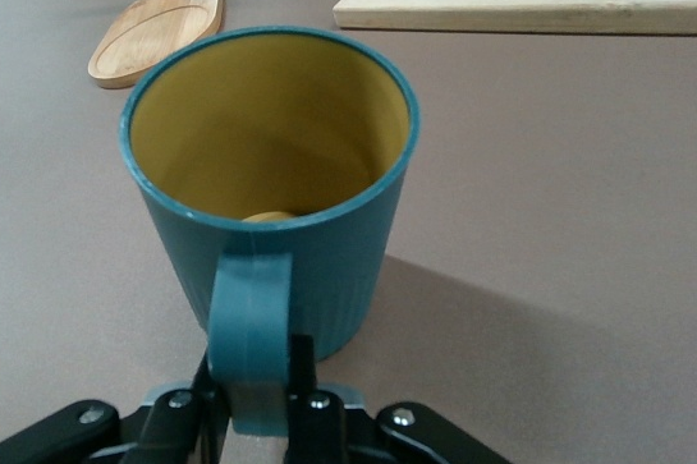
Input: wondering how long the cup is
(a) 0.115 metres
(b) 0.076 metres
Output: a
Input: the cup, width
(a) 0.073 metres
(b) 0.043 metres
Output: a
